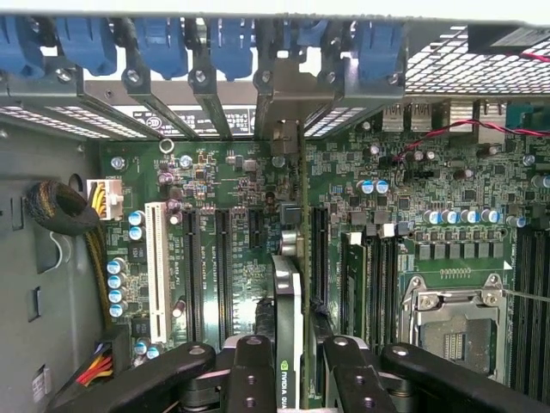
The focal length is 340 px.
In this picture, how far from the camera is the surface at (175,136)?
Answer: Approximately 0.204m.
Is the gpu at (290,292) farther from the camera than the surface at (147,184), or is it the other way around?
Answer: The surface at (147,184) is farther.
So how far is the gpu at (290,292) from the surface at (455,70)?
Answer: It comes to 0.119m.
Between the surface at (455,70) and the surface at (535,87), how much farther out is the latter?
Answer: By about 0.030m.
